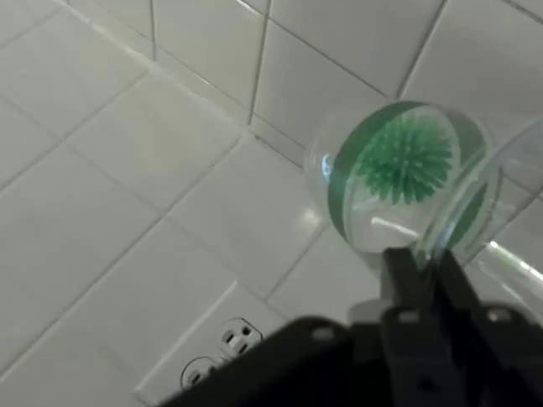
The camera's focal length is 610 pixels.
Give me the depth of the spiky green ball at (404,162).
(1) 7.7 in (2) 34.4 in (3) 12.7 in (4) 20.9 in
1

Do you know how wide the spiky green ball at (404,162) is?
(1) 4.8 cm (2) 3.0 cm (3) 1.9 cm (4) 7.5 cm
2

